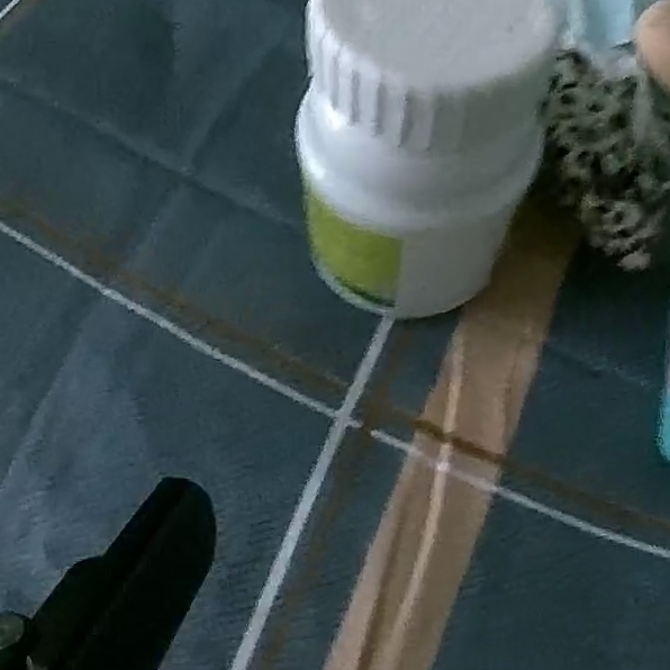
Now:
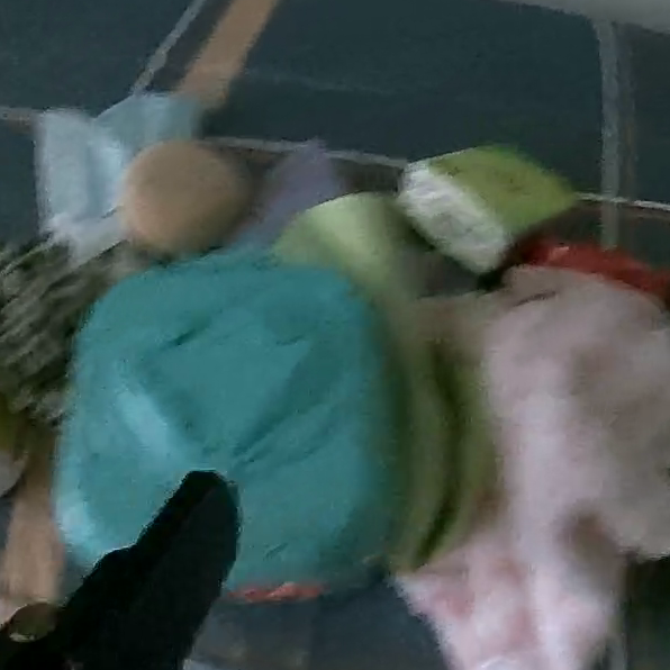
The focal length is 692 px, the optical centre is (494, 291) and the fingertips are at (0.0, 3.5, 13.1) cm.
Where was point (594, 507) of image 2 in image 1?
out of view
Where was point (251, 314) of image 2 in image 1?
out of view
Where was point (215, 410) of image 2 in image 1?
out of view
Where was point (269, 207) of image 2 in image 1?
out of view
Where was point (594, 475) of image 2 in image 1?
out of view
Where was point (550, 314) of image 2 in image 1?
out of view
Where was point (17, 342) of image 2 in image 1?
[593, 132]
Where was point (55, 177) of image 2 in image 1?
out of view
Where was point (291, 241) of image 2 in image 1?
out of view
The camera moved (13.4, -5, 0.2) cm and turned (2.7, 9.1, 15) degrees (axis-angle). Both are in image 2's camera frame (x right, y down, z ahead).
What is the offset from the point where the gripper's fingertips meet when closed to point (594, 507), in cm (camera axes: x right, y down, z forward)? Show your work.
Match in image 1: out of view, so can't triangulate
Estimated depth ≈ 15.4 cm
Right of the camera ≈ 2.3 cm
Down from the camera ≈ 5.0 cm
Offset = (right, down, depth) - fingertips = (2.3, 5.0, 15.4) - (0.0, 3.5, 13.1) = (2.3, 1.5, 2.3) cm
If I closed now, would that point be between the fingertips? no
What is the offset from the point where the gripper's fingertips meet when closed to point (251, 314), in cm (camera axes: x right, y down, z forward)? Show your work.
Match in image 1: out of view, so can't triangulate
Estimated depth ≈ 15.9 cm
Right of the camera ≈ -5.8 cm
Down from the camera ≈ 0.6 cm
Offset = (right, down, depth) - fingertips = (-5.8, 0.6, 15.9) - (0.0, 3.5, 13.1) = (-5.8, -2.9, 2.8) cm
If I closed now, would that point be between the fingertips? no
